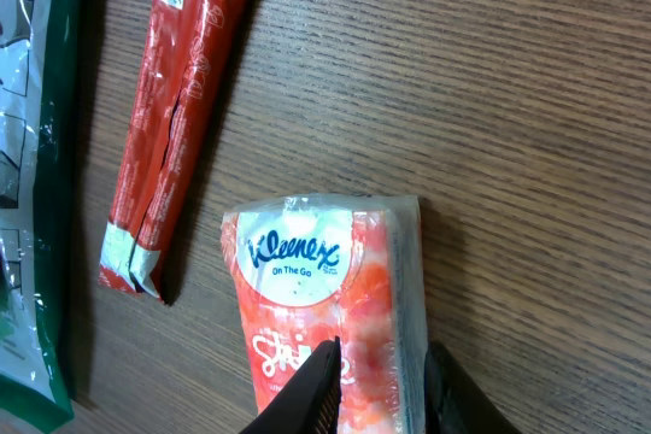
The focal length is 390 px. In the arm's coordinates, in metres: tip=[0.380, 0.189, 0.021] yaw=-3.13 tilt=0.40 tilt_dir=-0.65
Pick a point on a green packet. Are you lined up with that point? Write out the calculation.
Green packet: pixel (39, 22)
Where the gripper would land: (384, 353)
Error right in the image ≈ -0.135 m
Error up in the image ≈ 0.094 m
Image right, in the arm's axes = (cos(yaw), sin(yaw)) = (cos(-3.13), sin(-3.13)) = (-1.000, -0.012)
Image up, in the arm's axes = (-sin(yaw), cos(yaw)) = (0.012, -1.000)
Move = error right · image right + error up · image up = -0.135 · (-1.000, -0.012) + 0.094 · (0.012, -1.000) = (0.136, -0.092) m
New position = tip + move = (0.380, 0.189) + (0.136, -0.092) = (0.516, 0.097) m
Distance to move = √(0.136² + (-0.092)²) = 0.164 m
Lined up (within 0.02 m)? 0.164 ≥ 0.02, so no
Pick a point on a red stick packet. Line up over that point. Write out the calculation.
Red stick packet: pixel (191, 29)
Where the gripper would land: (384, 353)
Error right in the image ≈ -0.070 m
Error up in the image ≈ 0.087 m
Image right, in the arm's axes = (cos(yaw), sin(yaw)) = (cos(-3.13), sin(-3.13)) = (-1.000, -0.012)
Image up, in the arm's axes = (-sin(yaw), cos(yaw)) = (0.012, -1.000)
Move = error right · image right + error up · image up = -0.070 · (-1.000, -0.012) + 0.087 · (0.012, -1.000) = (0.071, -0.086) m
New position = tip + move = (0.380, 0.189) + (0.071, -0.086) = (0.451, 0.103) m
Distance to move = √(0.071² + (-0.086)²) = 0.112 m
Lined up already (within 0.02 m)? 0.112 ≥ 0.02, so no
